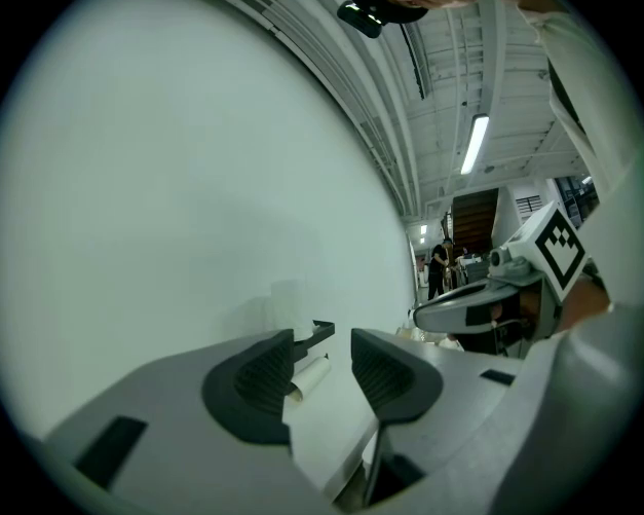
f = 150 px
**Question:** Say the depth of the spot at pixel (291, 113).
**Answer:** 46.4 cm.

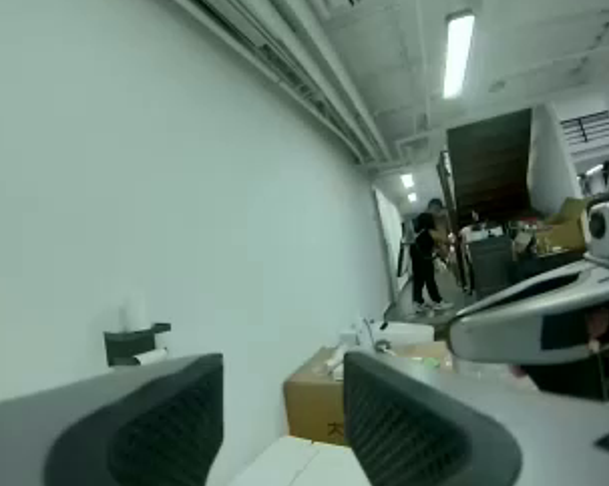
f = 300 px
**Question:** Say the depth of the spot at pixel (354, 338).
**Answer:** 193.5 cm.

